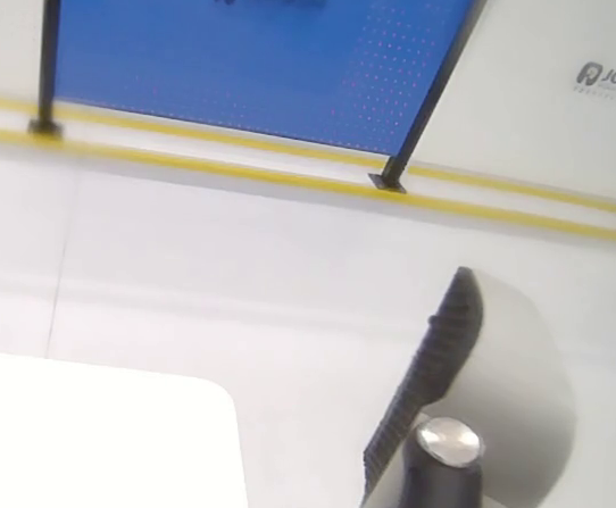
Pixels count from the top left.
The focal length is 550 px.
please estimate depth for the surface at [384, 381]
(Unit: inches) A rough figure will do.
About 60 inches
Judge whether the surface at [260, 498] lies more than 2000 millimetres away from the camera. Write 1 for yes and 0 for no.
0
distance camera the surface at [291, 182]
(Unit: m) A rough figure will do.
About 2.17 metres
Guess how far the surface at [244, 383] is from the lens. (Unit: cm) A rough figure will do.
About 134 centimetres
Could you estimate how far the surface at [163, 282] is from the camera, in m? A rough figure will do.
About 1.52 metres
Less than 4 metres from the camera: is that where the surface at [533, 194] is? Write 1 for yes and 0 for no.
1
